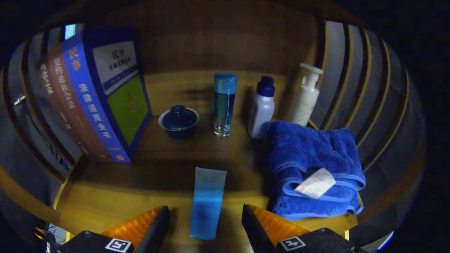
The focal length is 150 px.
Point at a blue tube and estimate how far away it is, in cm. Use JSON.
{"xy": [206, 203], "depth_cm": 19.7}
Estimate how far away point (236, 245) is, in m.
0.154
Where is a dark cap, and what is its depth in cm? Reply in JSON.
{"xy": [266, 86], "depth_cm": 21.3}
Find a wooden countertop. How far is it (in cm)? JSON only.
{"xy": [109, 197], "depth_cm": 20.2}
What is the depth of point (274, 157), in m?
0.172
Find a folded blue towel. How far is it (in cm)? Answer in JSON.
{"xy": [311, 168], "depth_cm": 15.1}
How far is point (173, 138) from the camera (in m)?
0.298
